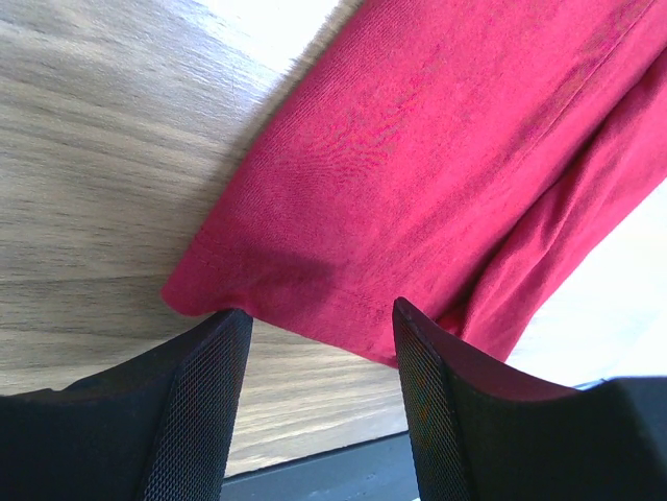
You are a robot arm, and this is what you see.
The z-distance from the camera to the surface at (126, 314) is 13 centimeters.
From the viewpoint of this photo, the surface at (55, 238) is 10 centimeters away.
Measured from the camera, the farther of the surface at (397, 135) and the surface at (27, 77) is the surface at (397, 135).
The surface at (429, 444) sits 9 centimeters from the camera.
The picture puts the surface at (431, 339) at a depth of 10 centimeters.
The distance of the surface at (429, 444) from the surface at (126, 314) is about 10 centimeters.
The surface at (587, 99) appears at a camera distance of 19 centimeters.
